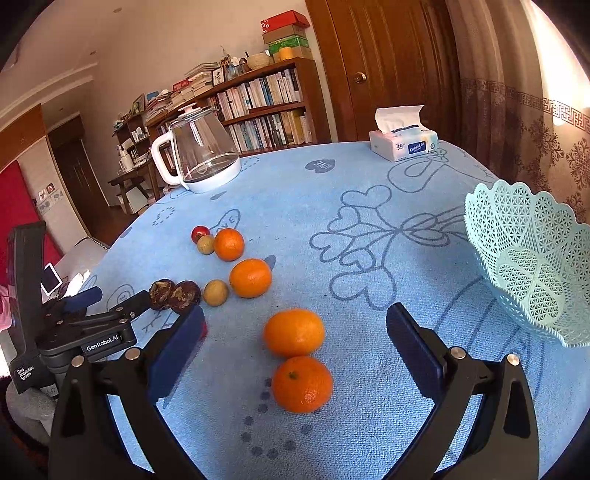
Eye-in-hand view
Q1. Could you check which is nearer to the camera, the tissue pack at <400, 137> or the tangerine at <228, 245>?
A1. Depth-wise, of the tissue pack at <400, 137> and the tangerine at <228, 245>, the nearer is the tangerine.

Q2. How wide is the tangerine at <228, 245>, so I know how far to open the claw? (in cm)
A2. The tangerine at <228, 245> measures 3.8 centimeters across.

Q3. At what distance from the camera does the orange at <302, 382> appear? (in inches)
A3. The orange at <302, 382> is at a depth of 4.5 inches.

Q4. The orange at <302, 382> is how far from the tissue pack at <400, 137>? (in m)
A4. The distance of the tissue pack at <400, 137> from the orange at <302, 382> is about 0.430 meters.

